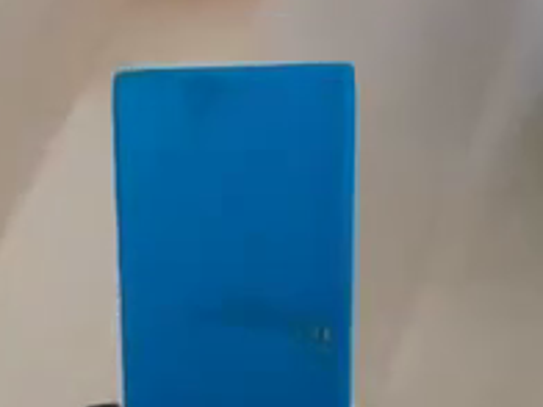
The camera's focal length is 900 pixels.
what depth is the blue block at [234, 391] at
Give it in inches.
=> 3.6
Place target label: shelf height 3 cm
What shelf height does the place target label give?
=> 3 cm
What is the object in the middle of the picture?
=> A blue rectangular block
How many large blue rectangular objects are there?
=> One
In this image, is pixel [106, 361] over 30in away from the camera? Answer yes or no.
=> No
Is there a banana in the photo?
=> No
Which sits further from the lens, pixel [444, 214] or pixel [214, 173]?
=> pixel [444, 214]
